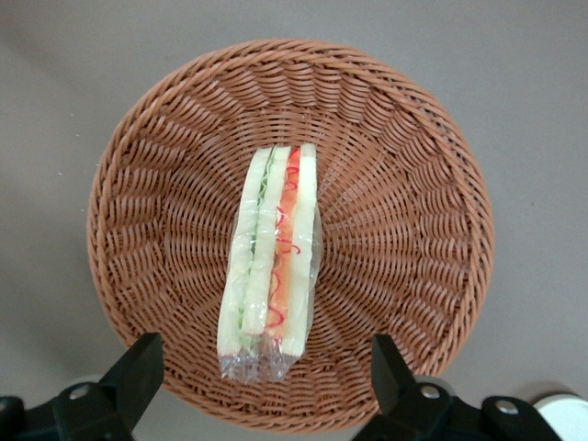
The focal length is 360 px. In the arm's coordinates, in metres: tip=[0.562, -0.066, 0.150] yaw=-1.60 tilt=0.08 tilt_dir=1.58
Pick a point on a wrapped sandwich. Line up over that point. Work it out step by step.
Wrapped sandwich: pixel (274, 253)
Where the gripper would land: (278, 310)
Gap right in the picture ≈ -0.005 m
Gap up in the picture ≈ 0.027 m
Picture right, in the arm's axes = (cos(yaw), sin(yaw)) = (cos(-1.60), sin(-1.60)) = (-0.029, -1.000)
Picture up, in the arm's axes = (-sin(yaw), cos(yaw)) = (1.000, -0.029)
Move = gap right × picture right + gap up × picture up = -0.005 × (-0.029, -1.000) + 0.027 × (1.000, -0.029) = (0.027, 0.004) m
New position = tip + move = (0.562, -0.066) + (0.027, 0.004) = (0.589, -0.062) m
Distance to move = √(0.027² + 0.004²) = 0.027 m
Already lined up (within 0.02 m)? 0.027 ≥ 0.02, so no
